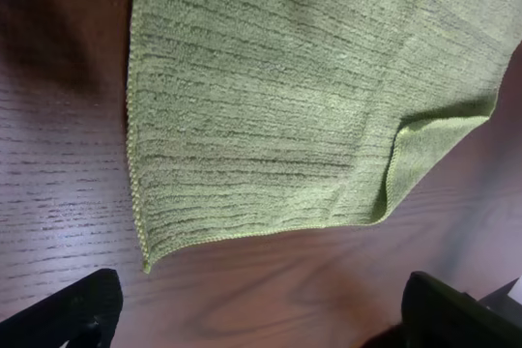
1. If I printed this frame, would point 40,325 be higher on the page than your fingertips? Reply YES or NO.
NO
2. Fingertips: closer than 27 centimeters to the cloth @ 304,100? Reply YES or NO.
YES
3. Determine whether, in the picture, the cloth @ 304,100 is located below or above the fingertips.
above
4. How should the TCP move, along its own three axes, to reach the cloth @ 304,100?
2.7 centimeters right / 3.1 centimeters up / 11.0 centimeters forward
